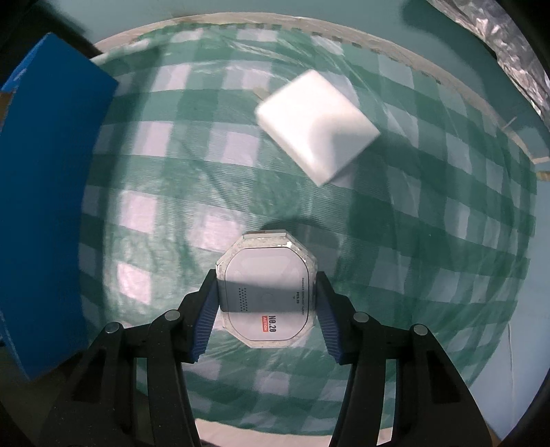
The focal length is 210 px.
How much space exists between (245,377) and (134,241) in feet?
0.48

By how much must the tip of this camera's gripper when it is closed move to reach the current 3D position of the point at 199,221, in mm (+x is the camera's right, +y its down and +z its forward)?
(-48, -37, 15)

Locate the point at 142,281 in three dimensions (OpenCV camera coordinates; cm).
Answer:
(-10.2, 4.9, 14.9)

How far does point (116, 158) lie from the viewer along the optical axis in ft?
0.48

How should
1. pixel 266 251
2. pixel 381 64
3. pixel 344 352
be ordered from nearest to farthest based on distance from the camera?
pixel 344 352 < pixel 266 251 < pixel 381 64

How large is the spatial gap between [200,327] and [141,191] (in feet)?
0.40

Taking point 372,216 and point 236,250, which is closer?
point 236,250

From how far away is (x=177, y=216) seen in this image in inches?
5.70

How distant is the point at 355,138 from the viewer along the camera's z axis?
106 millimetres

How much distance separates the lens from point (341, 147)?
107 millimetres

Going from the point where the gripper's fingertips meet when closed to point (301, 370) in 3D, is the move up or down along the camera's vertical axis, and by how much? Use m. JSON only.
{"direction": "down", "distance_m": 0.086}

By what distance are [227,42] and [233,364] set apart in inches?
10.92

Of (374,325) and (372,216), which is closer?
(374,325)

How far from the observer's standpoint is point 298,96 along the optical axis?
0.11 meters

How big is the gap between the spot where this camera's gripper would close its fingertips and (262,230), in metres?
0.03

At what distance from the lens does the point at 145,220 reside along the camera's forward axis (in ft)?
0.48

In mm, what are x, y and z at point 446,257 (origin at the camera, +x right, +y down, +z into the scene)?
(152, 30, 130)

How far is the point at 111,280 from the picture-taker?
15.2cm

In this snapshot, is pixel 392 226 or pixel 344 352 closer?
pixel 344 352

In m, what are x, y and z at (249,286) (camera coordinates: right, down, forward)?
(-0.008, 0.032, 0.105)

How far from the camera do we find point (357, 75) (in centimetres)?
13.0

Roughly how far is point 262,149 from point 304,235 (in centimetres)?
6.5

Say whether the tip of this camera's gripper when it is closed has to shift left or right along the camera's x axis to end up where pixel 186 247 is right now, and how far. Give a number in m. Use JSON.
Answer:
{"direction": "left", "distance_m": 0.059}

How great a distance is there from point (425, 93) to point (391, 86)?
0.129 feet

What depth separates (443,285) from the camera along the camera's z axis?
0.428ft

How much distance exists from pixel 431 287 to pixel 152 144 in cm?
25.7

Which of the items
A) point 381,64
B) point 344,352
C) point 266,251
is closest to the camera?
point 344,352
